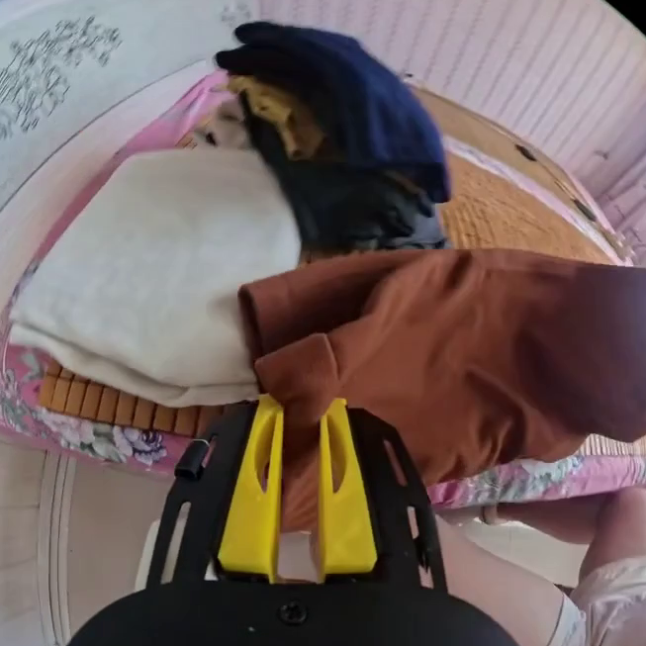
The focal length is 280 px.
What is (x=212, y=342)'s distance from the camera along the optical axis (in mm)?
275

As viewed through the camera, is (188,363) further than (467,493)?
No

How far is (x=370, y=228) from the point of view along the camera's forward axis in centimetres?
47.0

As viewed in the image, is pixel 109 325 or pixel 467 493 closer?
pixel 109 325

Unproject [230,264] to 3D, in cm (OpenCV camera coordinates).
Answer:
(-11.1, -7.4, 32.9)

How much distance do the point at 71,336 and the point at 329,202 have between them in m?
0.383

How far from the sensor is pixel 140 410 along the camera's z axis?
322mm

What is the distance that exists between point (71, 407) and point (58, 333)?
0.140m

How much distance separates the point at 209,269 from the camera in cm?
31.8

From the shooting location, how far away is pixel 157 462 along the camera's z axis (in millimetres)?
321

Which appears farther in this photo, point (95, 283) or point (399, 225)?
point (399, 225)

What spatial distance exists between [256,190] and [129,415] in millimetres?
366

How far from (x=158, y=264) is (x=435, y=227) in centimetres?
53.5

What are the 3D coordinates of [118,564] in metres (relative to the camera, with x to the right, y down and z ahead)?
(-0.793, 0.865, 0.590)

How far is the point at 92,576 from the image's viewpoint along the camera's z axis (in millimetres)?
526

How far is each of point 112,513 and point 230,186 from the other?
1.162 metres

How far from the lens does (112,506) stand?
27.73 inches

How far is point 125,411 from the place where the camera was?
0.316m

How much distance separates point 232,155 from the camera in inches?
15.34

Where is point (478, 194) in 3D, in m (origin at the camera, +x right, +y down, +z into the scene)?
(0.514, -0.455, 0.831)

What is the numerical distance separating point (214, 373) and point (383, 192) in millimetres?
347
